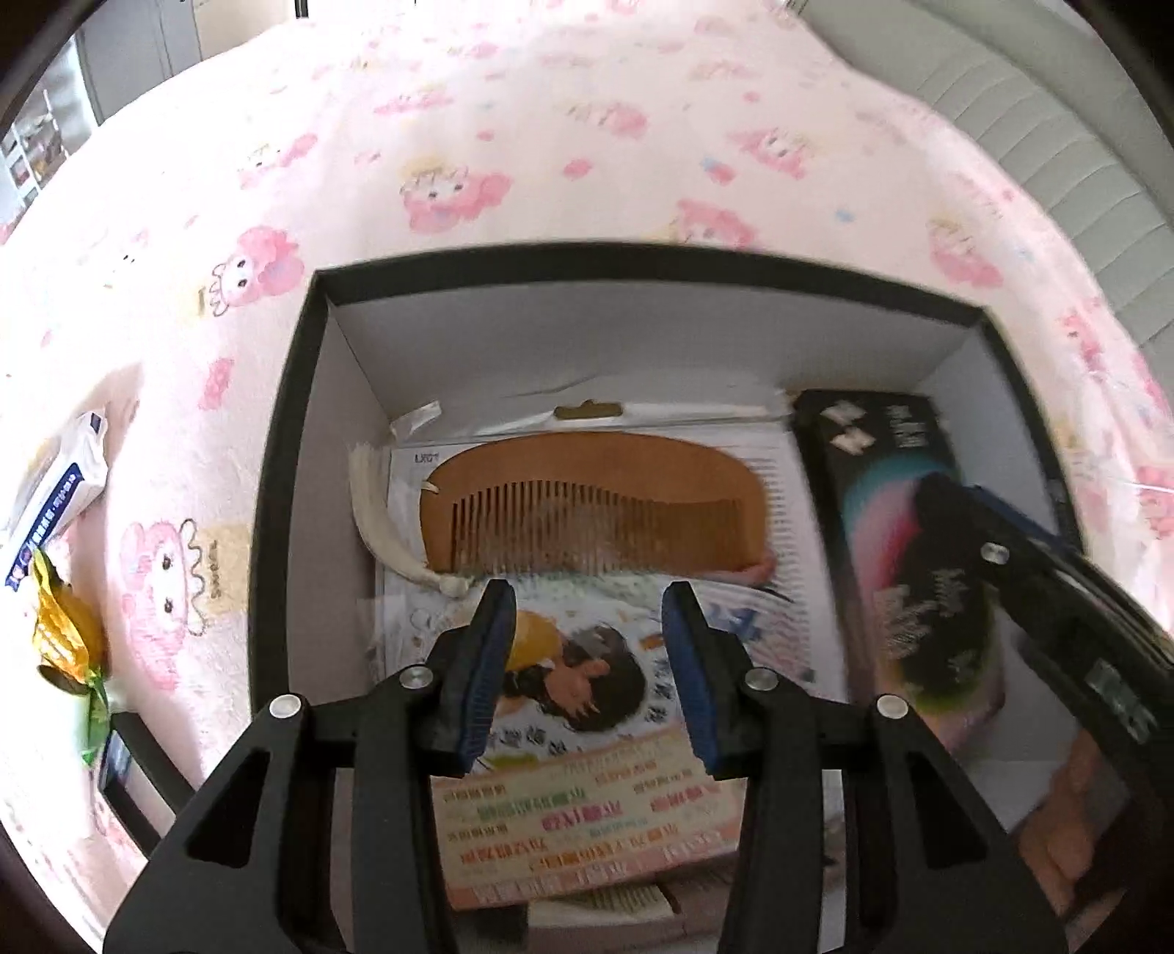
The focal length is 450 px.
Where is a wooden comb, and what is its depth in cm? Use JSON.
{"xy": [585, 501], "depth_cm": 15.3}
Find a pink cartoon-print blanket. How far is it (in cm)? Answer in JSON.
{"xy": [312, 147], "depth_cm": 26.1}
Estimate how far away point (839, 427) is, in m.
0.183
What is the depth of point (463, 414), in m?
0.178
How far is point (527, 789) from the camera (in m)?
0.122
